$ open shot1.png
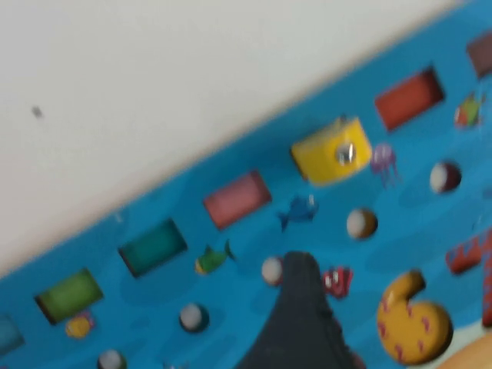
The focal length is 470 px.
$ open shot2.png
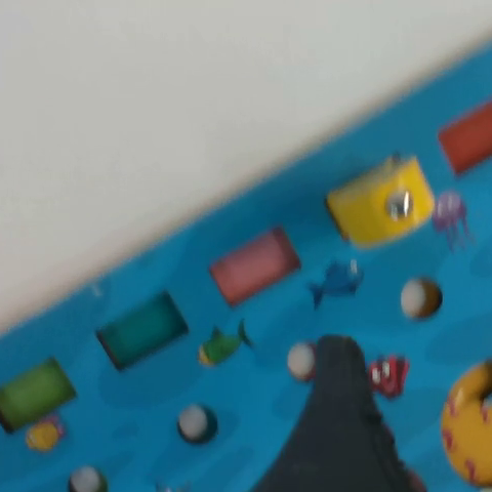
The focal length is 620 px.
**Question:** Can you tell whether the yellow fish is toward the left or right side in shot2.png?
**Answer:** left

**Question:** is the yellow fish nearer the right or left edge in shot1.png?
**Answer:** left

